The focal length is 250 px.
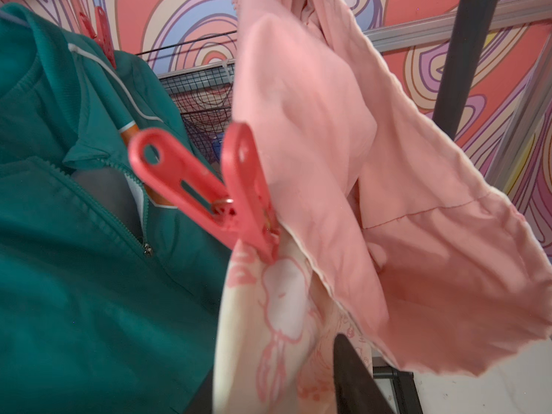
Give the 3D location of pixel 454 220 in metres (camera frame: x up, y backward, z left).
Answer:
(-0.007, -0.147, -0.110)

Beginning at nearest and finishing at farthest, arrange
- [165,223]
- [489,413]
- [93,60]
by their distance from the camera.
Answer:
[93,60], [165,223], [489,413]

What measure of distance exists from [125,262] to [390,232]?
0.244 m

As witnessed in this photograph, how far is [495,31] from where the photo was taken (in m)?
0.432

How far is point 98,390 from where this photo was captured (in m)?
0.188

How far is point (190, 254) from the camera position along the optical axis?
352mm

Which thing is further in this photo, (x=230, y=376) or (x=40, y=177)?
(x=40, y=177)

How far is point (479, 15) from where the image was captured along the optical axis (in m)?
0.159

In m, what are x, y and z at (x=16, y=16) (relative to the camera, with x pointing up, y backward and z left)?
(0.135, -0.201, 0.196)

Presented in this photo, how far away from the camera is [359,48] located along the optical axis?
0.144m

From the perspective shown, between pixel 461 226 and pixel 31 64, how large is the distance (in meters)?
0.345

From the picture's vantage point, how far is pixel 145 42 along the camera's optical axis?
493 millimetres

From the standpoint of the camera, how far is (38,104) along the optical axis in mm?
221

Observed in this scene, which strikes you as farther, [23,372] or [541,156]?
[541,156]

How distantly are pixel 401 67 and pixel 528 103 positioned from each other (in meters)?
0.282

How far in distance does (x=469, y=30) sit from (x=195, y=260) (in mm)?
366

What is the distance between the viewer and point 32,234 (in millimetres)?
190
